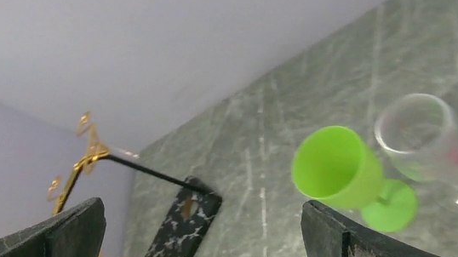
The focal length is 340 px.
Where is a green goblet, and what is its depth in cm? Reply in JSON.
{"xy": [337, 171], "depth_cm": 41.1}
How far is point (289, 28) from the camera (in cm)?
64.0
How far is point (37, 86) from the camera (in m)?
0.813
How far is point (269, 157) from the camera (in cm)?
64.9
